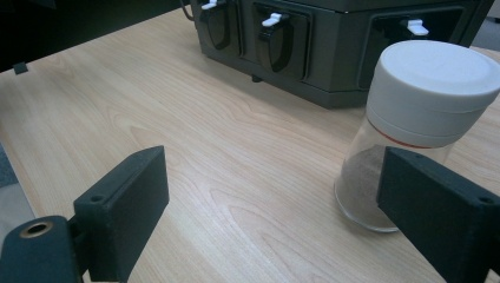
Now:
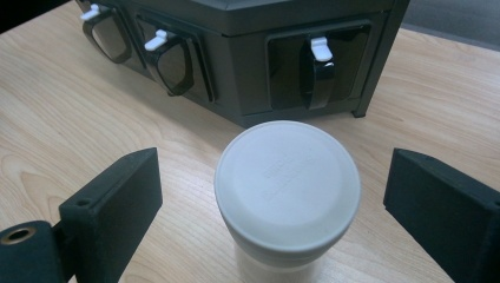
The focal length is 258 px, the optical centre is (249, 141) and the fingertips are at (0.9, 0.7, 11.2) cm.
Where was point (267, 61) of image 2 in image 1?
[365, 37]
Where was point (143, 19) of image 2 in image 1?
[259, 5]
